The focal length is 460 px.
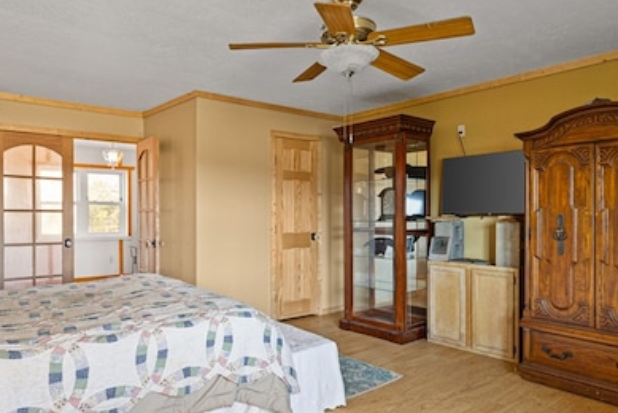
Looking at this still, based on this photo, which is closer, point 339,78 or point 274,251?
point 339,78

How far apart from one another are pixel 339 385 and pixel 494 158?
8.28 ft

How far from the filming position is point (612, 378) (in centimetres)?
308

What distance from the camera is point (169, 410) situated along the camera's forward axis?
217cm

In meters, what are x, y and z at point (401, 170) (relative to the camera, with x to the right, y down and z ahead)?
(0.89, -0.35, 4.63)

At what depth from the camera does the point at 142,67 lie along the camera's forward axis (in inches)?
149

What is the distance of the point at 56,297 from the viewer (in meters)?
2.95

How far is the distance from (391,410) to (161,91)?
3506mm

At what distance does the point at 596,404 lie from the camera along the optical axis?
10.1ft

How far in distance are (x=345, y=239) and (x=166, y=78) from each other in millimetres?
2453

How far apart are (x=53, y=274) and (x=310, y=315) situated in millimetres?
3006

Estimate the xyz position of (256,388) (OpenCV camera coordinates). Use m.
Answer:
(-0.29, 0.98, 2.45)

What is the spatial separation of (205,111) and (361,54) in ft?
8.12

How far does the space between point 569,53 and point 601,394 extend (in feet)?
8.19

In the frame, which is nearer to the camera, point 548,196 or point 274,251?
point 548,196

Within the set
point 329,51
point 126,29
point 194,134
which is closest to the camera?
point 329,51

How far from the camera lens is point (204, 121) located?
15.2 feet

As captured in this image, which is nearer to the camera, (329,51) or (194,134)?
(329,51)

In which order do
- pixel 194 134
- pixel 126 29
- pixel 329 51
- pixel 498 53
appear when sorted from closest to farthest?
pixel 329 51 → pixel 126 29 → pixel 498 53 → pixel 194 134

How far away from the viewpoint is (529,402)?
3.09 m

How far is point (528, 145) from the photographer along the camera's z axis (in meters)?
3.57

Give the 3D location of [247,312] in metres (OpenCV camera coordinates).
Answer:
(-0.35, 0.59, 2.58)

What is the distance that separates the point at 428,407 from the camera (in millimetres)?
2985
